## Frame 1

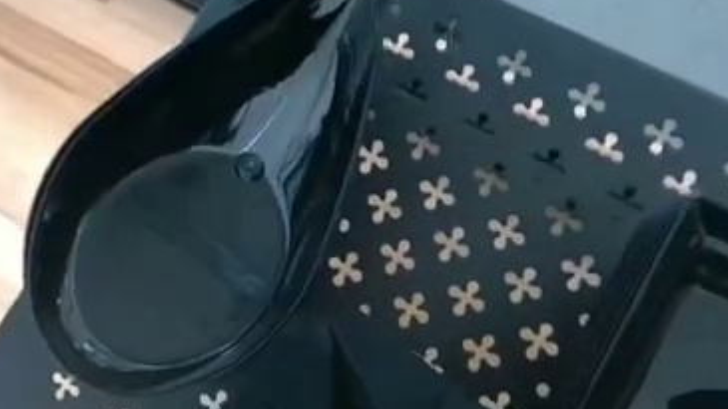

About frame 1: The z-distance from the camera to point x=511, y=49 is 14.3 centimeters.
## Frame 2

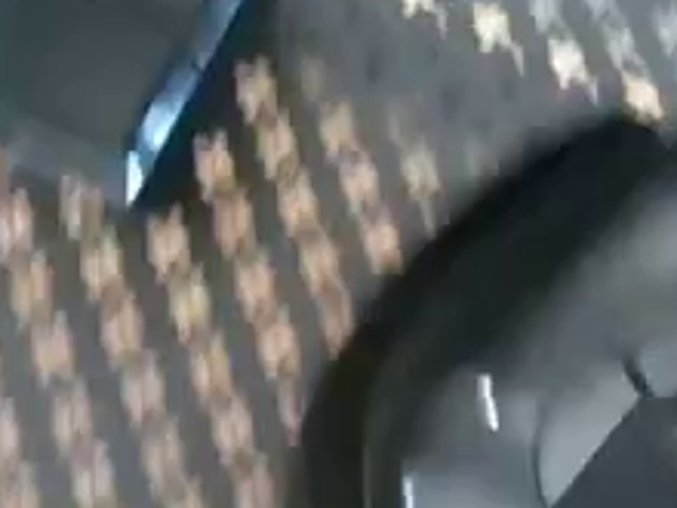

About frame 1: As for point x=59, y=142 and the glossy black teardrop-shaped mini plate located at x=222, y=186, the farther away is point x=59, y=142.
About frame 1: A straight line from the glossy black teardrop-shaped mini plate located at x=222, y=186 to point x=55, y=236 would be 3.1 centimeters long.
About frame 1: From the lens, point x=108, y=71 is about 30.2 centimeters away.
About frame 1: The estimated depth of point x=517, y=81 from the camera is 14.1 centimeters.
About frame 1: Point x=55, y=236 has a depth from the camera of 10.7 centimeters.
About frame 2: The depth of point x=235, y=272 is 18.0 centimeters.
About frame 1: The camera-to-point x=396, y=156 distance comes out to 14.0 centimeters.
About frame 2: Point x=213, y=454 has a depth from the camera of 17.3 centimeters.
